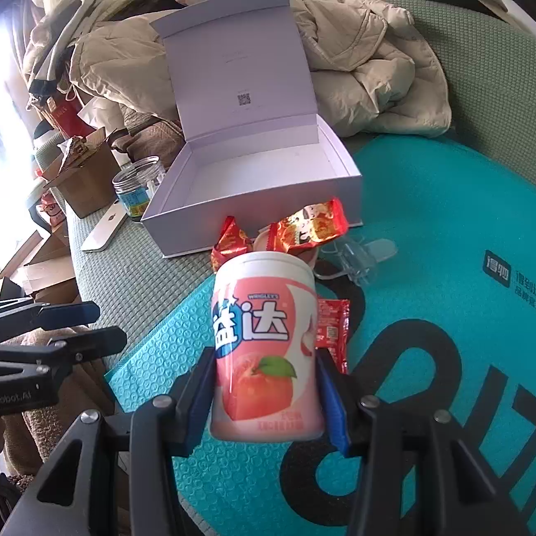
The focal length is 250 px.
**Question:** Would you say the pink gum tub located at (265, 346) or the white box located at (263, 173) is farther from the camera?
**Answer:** the white box

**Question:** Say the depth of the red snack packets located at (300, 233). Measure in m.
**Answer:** 0.197m

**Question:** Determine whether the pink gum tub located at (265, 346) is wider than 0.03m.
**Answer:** yes

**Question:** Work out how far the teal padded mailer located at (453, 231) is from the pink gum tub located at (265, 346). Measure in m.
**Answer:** 0.254m

